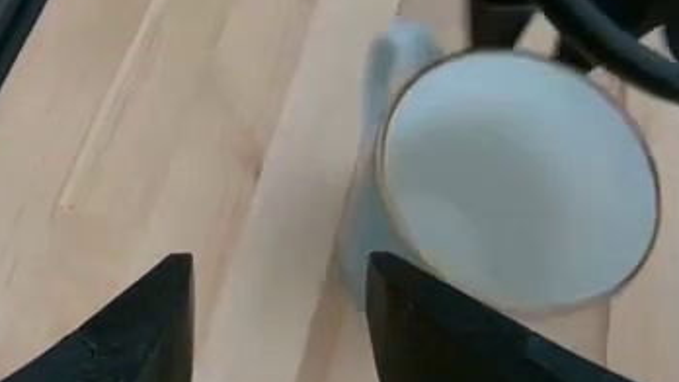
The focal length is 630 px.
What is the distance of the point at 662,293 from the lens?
35.1 cm

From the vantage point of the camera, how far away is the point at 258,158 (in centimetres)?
33.2

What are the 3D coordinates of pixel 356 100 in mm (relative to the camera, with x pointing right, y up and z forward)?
(8, 50, 356)

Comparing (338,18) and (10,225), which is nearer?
(10,225)

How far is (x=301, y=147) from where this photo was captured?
33.9 centimetres

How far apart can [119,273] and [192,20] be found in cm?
15.3

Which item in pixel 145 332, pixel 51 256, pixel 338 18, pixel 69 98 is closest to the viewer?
pixel 145 332

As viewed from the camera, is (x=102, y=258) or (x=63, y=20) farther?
(x=63, y=20)

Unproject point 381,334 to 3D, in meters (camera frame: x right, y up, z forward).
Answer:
(0.006, -0.022, 0.100)

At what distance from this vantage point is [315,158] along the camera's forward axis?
338mm

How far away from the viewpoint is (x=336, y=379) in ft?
0.988

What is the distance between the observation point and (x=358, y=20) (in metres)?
0.376

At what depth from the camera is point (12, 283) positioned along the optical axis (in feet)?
0.927

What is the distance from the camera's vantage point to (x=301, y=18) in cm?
36.9

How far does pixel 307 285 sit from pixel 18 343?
0.458 feet

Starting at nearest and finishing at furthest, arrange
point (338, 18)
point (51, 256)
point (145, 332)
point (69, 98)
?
point (145, 332) → point (51, 256) → point (69, 98) → point (338, 18)

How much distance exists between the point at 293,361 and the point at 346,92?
0.488ft

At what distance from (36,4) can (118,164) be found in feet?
0.373

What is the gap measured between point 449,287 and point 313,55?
0.283 meters

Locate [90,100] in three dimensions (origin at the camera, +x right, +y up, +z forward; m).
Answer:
(-0.134, 0.049, 0.323)

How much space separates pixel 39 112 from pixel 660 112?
348mm

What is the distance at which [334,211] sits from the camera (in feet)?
1.084

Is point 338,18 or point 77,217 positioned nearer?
point 77,217
